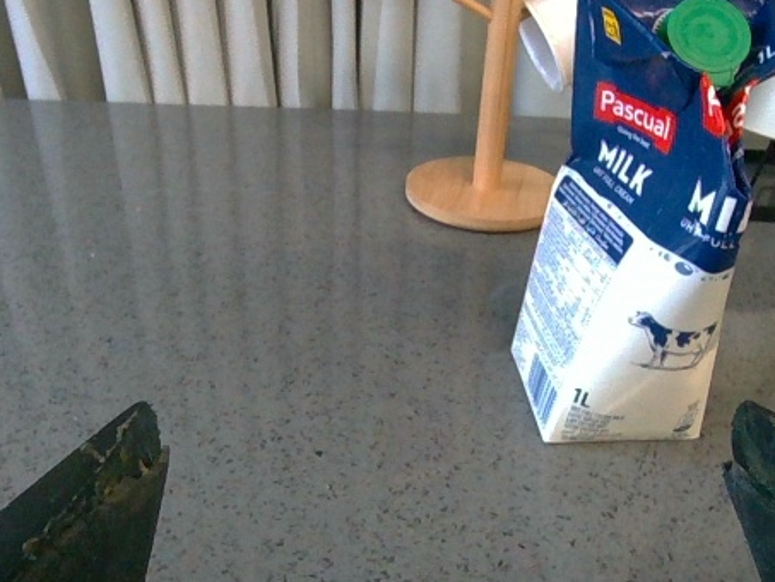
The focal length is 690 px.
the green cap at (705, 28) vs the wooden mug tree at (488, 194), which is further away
wooden mug tree
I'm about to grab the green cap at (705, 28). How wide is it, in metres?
0.028
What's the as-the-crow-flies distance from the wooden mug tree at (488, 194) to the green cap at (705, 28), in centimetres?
29.2
